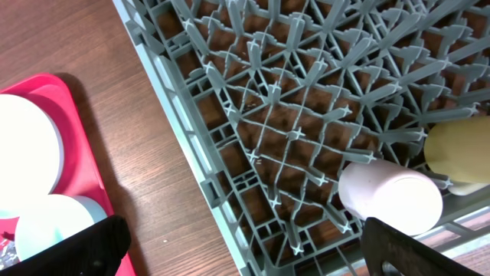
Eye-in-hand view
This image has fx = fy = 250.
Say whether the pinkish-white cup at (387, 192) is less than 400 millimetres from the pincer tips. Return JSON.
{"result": true}
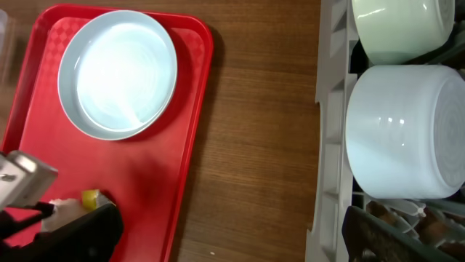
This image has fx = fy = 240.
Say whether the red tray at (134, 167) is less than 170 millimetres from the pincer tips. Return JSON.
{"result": false}
